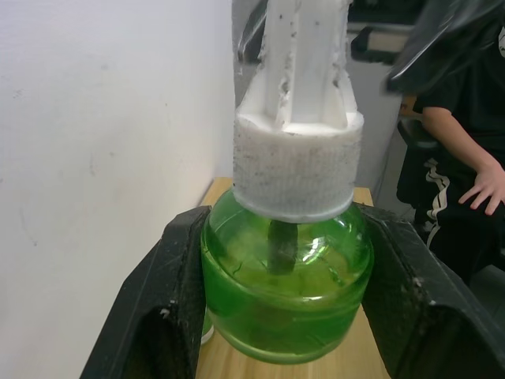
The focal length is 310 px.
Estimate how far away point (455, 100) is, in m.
0.871
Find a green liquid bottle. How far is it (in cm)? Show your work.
Position in the image: (286, 283)
Endpoints: (204, 271), (363, 290)
Apparent span = sqrt((363 - 204)**2 + (290 - 271)**2) = 160 px
Real span ~ 3.7 cm
Depth = focal length * real span / apparent span = 310 * 3.7 / 160 = 7.2 cm
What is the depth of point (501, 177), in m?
0.804
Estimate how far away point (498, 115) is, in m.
0.857
